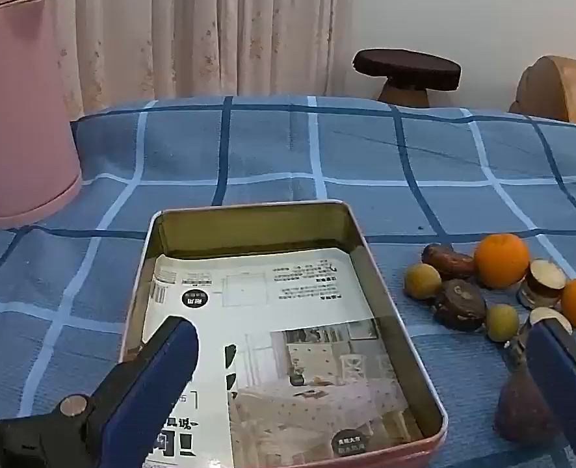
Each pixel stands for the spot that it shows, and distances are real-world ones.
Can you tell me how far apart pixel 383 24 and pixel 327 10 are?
463 mm

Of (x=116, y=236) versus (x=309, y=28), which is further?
(x=309, y=28)

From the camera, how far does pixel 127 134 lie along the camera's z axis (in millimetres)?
443

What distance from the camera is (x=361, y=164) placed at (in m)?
0.434

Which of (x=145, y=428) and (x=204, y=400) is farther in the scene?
(x=204, y=400)

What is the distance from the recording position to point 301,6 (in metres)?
1.912

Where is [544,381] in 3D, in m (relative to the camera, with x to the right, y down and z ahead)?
(0.065, 0.041, 0.085)

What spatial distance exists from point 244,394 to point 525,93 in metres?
2.047

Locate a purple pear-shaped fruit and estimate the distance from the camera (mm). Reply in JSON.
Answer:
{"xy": [522, 409], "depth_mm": 161}

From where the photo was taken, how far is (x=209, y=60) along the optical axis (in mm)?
1355

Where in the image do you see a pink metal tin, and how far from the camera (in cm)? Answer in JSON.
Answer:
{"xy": [424, 383], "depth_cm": 17.0}

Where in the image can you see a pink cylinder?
(15, 110)

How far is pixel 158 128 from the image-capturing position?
444 millimetres

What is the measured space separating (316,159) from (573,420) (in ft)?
1.291

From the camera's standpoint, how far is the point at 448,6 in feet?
6.775

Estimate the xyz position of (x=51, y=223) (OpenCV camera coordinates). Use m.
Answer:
(-0.238, -0.006, 0.349)

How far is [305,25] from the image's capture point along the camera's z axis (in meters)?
1.987

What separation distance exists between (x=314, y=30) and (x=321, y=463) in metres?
2.281

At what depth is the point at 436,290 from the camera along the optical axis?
0.854 feet

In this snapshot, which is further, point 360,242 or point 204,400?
point 360,242
